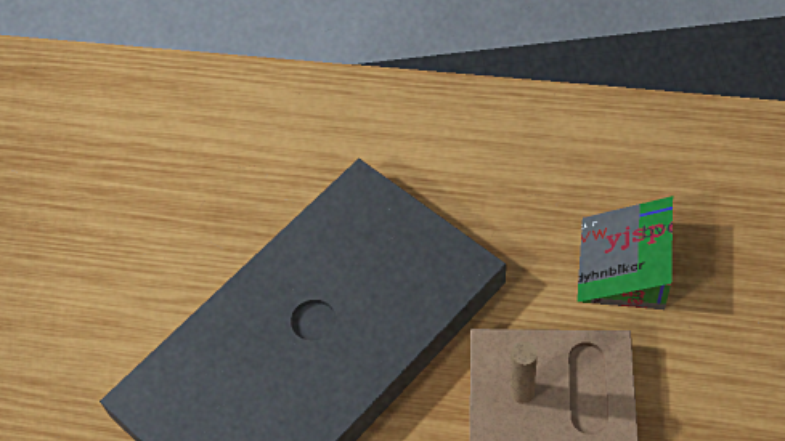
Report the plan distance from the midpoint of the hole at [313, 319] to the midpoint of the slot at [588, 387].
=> around 15.2cm
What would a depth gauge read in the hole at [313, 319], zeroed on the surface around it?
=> around 0.5cm
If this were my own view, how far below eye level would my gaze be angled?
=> around 58 deg
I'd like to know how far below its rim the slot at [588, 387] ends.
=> around 0.4cm
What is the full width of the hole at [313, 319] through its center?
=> around 2.5cm
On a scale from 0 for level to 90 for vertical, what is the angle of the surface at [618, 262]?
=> around 33 deg
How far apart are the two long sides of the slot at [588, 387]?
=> around 1.9cm
